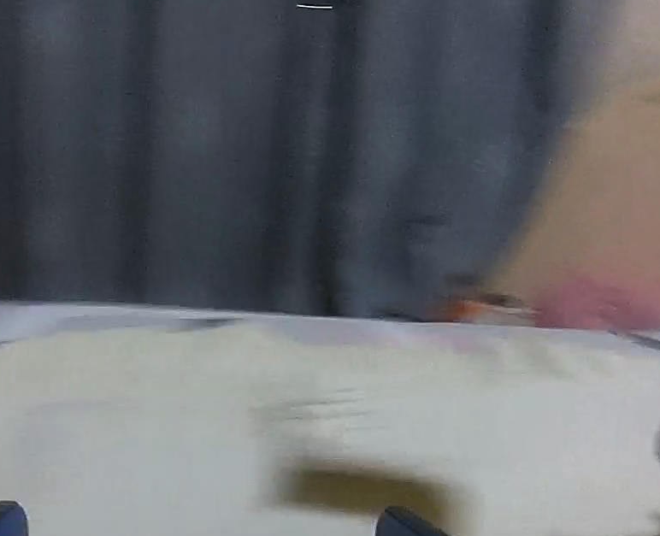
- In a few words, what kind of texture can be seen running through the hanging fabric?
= Soft vertical folds
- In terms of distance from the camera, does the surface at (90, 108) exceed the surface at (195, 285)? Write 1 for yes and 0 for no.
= 0
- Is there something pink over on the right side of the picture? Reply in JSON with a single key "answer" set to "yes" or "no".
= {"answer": "yes"}
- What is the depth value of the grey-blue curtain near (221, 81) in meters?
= 1.15
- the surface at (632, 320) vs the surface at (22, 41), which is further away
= surface at (632, 320)
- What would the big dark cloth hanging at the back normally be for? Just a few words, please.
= Blocking light or giving privacy
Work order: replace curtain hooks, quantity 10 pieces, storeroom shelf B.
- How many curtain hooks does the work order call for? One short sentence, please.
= The work order calls for 10 pieces.
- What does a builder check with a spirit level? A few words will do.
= Whether a surface is level or upright
